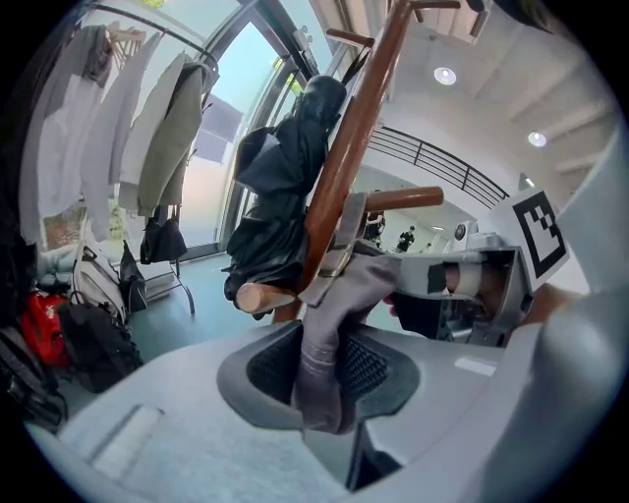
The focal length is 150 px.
<question>What's the z-distance of the surface at (297, 199) from the camera? Answer in a sentence.</question>
<answer>I'd say 12.7 centimetres.</answer>
<question>What's the distance from my viewpoint to the surface at (285, 184)? Tell me briefly.</question>
<answer>Maybe 12.1 centimetres.</answer>
<question>Give me the range from the camera to the surface at (422, 196). Tell me briefly.</question>
<answer>Depth: 10.4 centimetres.</answer>
<question>how far the surface at (251, 258) from the surface at (285, 184)
Tell me briefly.</question>
<answer>Roughly 7.4 centimetres.</answer>
<question>The surface at (204, 253) is how far from the surface at (422, 196)? Tell me briefly.</question>
<answer>~181.2 centimetres</answer>
<question>What depth does the camera see the surface at (232, 198) at? Tell me briefly.</question>
<answer>Estimated at 138.0 centimetres.</answer>
<question>For the surface at (183, 228) and the surface at (204, 253), whose distance to the camera is larger? Answer in a sentence.</question>
<answer>The surface at (204, 253) is more distant.</answer>
<question>Checking: how far is the surface at (251, 258) from my camera right now? Tell me briefly.</question>
<answer>Somewhere near 13.2 centimetres.</answer>
